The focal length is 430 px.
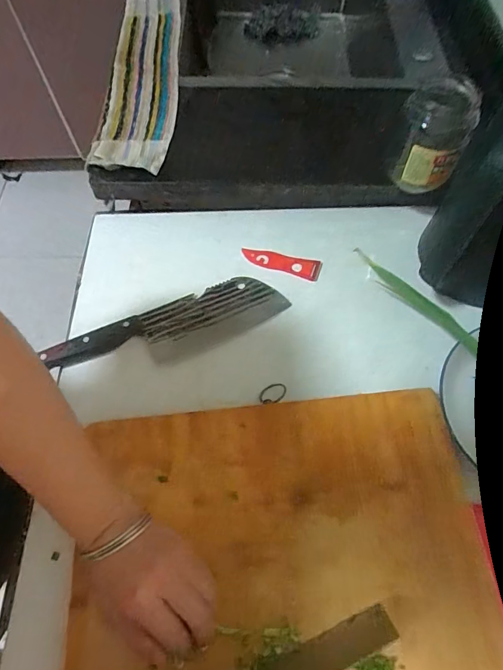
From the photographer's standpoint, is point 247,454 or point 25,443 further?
point 247,454

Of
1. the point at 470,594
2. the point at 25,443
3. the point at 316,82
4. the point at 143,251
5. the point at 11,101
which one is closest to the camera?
the point at 25,443

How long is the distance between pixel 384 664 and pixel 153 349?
37.3 cm

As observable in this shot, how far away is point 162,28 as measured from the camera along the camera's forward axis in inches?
29.20

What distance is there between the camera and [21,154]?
1.55 metres

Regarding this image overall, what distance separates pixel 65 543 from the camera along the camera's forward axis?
42.1 centimetres

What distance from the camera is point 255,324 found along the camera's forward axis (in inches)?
20.70

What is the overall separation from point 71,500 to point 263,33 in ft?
3.66

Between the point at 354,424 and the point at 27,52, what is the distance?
1.45 metres

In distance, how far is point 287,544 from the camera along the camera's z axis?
39.3cm

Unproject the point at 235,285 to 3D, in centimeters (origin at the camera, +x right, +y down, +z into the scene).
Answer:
(-2.0, -6.3, 54.8)

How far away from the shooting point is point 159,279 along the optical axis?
55.9cm

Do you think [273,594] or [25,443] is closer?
[25,443]

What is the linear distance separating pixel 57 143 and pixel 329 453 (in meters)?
1.54

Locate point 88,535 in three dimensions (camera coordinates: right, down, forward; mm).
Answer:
(-131, 162, 348)

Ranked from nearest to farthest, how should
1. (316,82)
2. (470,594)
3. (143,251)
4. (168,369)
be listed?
(470,594) → (168,369) → (143,251) → (316,82)

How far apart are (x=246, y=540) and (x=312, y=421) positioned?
0.13 m

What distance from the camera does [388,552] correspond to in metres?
0.39

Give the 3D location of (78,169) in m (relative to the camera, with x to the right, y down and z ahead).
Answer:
(-0.642, -0.615, 1.599)

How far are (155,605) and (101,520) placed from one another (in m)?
0.08

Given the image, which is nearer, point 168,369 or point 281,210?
point 168,369

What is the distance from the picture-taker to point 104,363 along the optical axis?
0.51 metres

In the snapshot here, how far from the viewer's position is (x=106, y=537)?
1.144 ft
